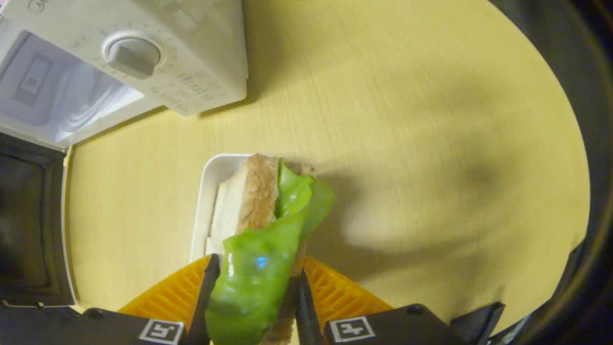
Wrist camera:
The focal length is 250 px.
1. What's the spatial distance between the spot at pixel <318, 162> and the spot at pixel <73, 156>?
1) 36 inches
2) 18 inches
2
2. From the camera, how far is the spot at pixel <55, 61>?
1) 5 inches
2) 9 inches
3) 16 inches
2
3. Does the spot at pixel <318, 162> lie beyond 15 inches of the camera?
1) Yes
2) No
2
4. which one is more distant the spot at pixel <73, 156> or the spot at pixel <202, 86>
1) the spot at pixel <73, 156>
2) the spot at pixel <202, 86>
1
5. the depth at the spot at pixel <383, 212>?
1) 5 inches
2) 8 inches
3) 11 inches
2
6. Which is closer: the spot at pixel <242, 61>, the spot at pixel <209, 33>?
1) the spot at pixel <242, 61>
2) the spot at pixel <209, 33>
2
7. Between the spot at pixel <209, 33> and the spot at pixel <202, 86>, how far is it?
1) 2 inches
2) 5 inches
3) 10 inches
1
